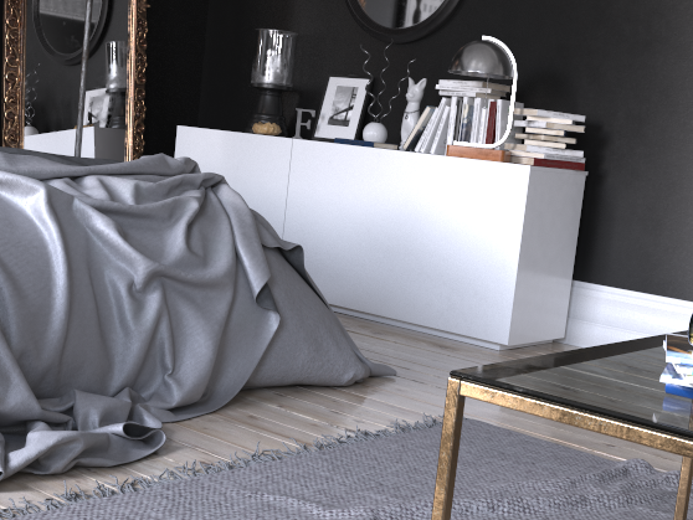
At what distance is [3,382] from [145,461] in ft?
1.41

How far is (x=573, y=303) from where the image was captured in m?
5.60

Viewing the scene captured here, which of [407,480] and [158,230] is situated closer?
[407,480]

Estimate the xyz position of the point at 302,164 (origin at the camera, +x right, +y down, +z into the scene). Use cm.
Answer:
(-24, -51, 590)

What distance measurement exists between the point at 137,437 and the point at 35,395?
37cm

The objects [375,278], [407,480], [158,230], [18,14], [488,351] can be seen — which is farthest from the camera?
[18,14]

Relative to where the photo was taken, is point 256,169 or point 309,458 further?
point 256,169

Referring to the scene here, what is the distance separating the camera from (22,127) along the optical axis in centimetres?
614

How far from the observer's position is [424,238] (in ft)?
17.7

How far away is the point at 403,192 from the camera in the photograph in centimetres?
548

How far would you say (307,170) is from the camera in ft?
19.3

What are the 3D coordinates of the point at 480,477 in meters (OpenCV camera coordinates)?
(0.38, 0.62, 3.12)

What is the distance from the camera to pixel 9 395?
2.91 meters

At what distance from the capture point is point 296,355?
12.8 ft

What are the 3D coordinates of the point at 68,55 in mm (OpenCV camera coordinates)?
(-1598, -1180, 6365)

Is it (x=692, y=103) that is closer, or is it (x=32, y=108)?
(x=692, y=103)

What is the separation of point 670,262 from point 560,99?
3.33 ft

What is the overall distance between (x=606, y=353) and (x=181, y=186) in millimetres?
2197

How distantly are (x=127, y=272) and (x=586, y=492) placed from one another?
5.05 feet

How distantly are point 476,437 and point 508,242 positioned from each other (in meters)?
1.71

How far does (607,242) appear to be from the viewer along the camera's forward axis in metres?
5.49

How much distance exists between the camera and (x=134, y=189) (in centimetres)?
373

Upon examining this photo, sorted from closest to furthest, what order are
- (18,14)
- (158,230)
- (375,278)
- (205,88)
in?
(158,230) → (375,278) → (18,14) → (205,88)
